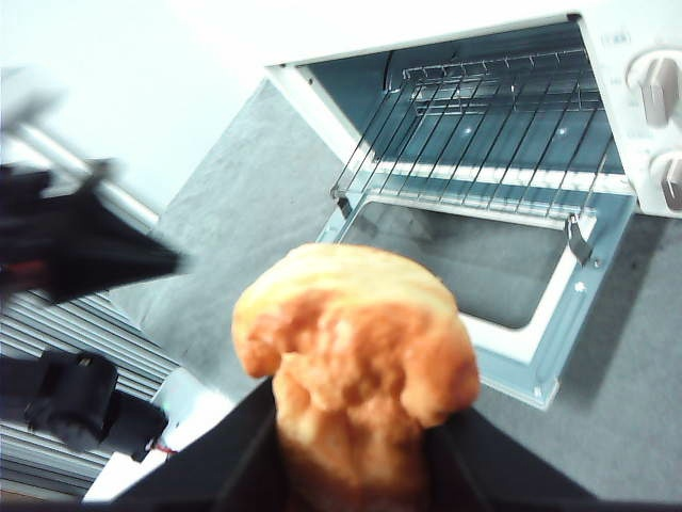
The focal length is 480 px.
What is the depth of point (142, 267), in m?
0.272
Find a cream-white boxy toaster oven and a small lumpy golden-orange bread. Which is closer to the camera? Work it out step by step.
Cream-white boxy toaster oven: pixel (426, 28), depth: about 30.3 cm
Small lumpy golden-orange bread: pixel (356, 352), depth: about 8.0 cm
Compare the depths: 8.0 < 30.3
Answer: small lumpy golden-orange bread
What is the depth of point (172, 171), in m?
1.597
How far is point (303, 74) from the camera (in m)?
0.450
